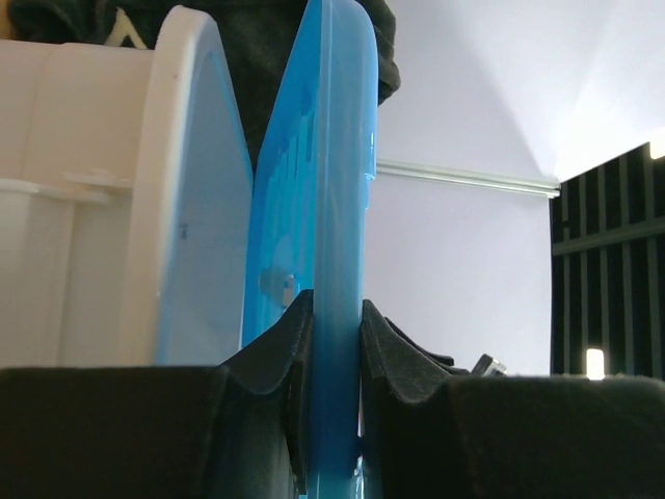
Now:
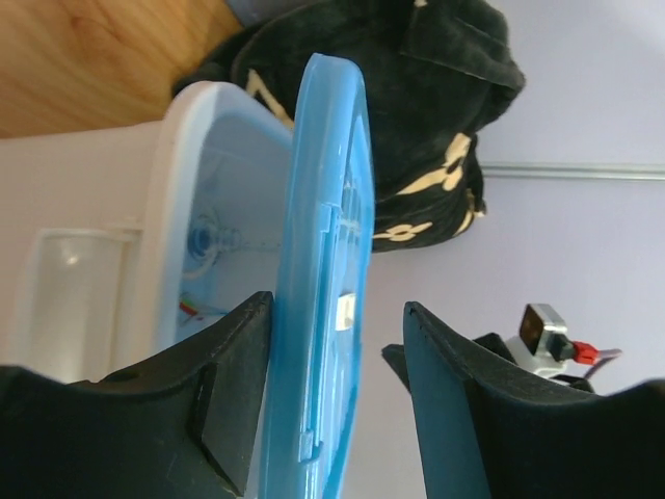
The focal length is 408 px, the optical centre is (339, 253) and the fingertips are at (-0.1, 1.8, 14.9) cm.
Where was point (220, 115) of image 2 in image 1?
[204, 54]
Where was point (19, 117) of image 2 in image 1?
out of view
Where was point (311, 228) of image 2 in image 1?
[356, 204]
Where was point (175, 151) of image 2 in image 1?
[178, 88]
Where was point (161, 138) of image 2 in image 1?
[156, 68]
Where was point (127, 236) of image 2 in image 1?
[93, 195]
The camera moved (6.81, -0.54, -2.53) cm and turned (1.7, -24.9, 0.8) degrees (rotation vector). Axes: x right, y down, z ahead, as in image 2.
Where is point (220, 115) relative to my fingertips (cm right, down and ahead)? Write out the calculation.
Same point in image 1: (204, 54)
Lens distortion: small
Corrected for the turn = (204, 54) rotated by (-1.7, 24.9, -0.8) degrees = (384, 78)
Disparity in x = 384 - 220 = 164 px
Pixels from centre = 384 - 339 = 45 px
Depth = (focal length * move right - pixels from centre * move ahead) / disparity = (408 * 6.81 - 45 * (-2.53)) / 164 = (2778.48 - (-113.85)) / 164 = 2892.33 / 164 = 17.6 cm
Right of the camera = (x - centre x) * depth / focal length = (220 - 339) * 17.6 / 408 = -5.1 cm
Down from the camera = (y - centre y) * depth / focal length = (115 - 253) * 17.6 / 408 = -6.0 cm
Offset = (right, down, depth) - fingertips = (-5.1, -6.0, 17.6) - (-0.1, 1.8, 14.9) = (-5.0, -7.8, 2.7) cm
Would closing now pinch that exact spot? no
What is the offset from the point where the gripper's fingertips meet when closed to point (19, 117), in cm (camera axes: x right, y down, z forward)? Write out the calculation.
Same point in image 1: out of view, so can't triangulate
Depth by eye ≈ 26.2 cm
Right of the camera ≈ -20.9 cm
Down from the camera ≈ -8.8 cm
Offset = (right, down, depth) - fingertips = (-20.9, -8.8, 26.2) - (-0.1, 1.8, 14.9) = (-20.8, -10.6, 11.3) cm
Would closing now pinch that exact spot? no
